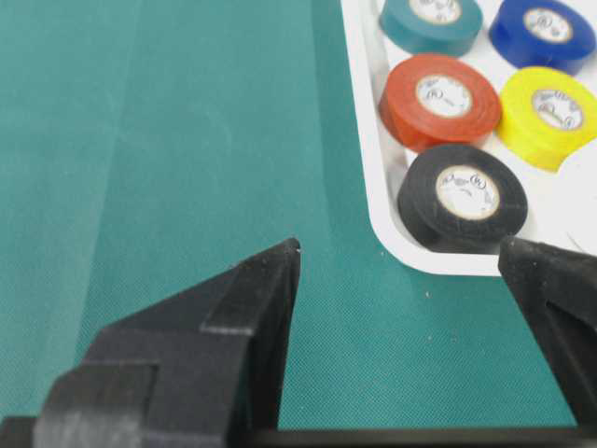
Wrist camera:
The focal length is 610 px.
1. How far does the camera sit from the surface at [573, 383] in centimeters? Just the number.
13.1
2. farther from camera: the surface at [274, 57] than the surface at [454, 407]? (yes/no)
Yes
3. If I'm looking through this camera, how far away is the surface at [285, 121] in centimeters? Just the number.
38.3
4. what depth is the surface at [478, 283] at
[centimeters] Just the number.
33.9
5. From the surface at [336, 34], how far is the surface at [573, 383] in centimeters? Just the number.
35.0
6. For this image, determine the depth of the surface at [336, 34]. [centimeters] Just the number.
43.3
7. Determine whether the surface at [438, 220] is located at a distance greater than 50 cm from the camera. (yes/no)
No
